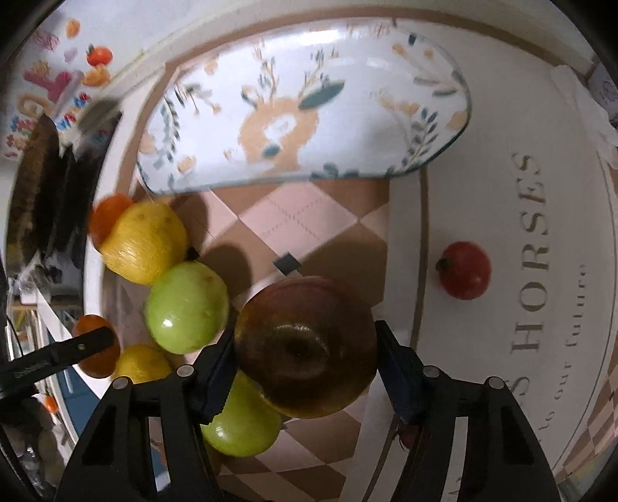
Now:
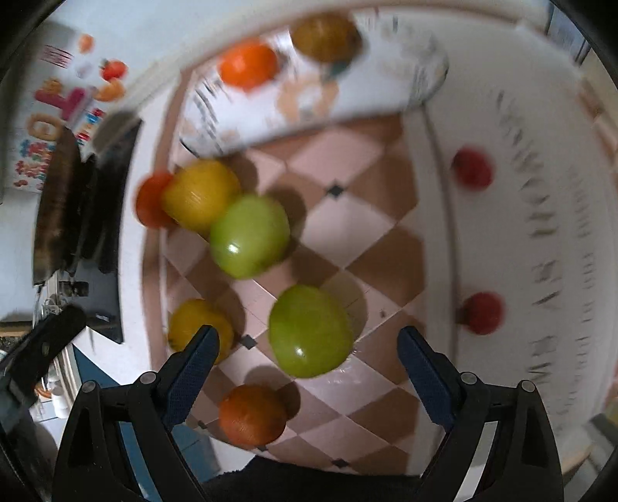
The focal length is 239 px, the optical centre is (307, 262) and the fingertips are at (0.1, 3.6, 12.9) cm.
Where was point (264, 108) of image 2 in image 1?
[228, 136]
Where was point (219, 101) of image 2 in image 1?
[186, 115]
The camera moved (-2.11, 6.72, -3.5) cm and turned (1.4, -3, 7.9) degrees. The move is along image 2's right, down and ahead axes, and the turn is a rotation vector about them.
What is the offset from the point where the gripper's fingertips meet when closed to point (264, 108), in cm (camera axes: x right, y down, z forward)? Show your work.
Same point in image 1: (228, 136)
Lens distortion: too large to triangulate
Depth ≈ 20.1 cm
Right of the camera ≈ -4.3 cm
Down from the camera ≈ -15.5 cm
Offset = (right, down, depth) - fingertips = (-4.3, -15.5, 20.1) - (0.1, 3.6, 12.9) = (-4.4, -19.1, 7.2) cm
Would the fingertips close on that exact spot? no
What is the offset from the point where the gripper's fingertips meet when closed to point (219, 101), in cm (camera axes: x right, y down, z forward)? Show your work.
Same point in image 1: (186, 115)
Lens distortion: too large to triangulate
Depth ≈ 22.2 cm
Right of the camera ≈ -10.5 cm
Down from the camera ≈ -19.1 cm
Offset = (right, down, depth) - fingertips = (-10.5, -19.1, 22.2) - (0.1, 3.6, 12.9) = (-10.6, -22.7, 9.3) cm
Would the fingertips close on that exact spot? no
